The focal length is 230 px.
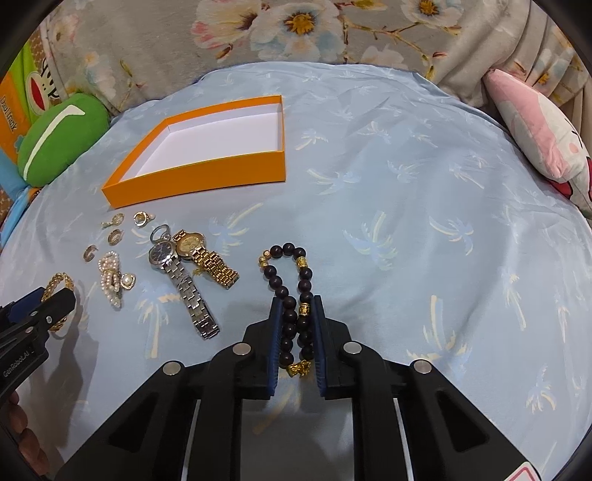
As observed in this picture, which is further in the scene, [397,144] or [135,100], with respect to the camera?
[135,100]

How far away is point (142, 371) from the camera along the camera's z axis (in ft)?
0.34

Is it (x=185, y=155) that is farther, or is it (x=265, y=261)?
(x=185, y=155)

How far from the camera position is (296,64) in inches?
15.71

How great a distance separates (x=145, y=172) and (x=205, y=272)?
205 millimetres

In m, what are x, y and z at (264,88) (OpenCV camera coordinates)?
(-0.066, -0.324, 0.376)

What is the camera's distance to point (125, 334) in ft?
0.38

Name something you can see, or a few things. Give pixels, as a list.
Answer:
- pink pillow (537, 125)
- dark bead bracelet (292, 292)

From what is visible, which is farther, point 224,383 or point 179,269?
point 179,269

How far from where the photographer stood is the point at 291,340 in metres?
0.11

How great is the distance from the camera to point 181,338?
4.64 inches

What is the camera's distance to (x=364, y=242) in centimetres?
15.7

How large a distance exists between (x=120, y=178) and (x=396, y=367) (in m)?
0.32

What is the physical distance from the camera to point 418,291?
13.0cm

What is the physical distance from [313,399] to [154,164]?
1.056 feet

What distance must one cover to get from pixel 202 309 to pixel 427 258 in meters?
0.15

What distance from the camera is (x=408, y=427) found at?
4.9cm

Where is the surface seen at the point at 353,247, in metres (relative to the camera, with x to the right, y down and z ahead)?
(0.039, -0.001, 0.155)
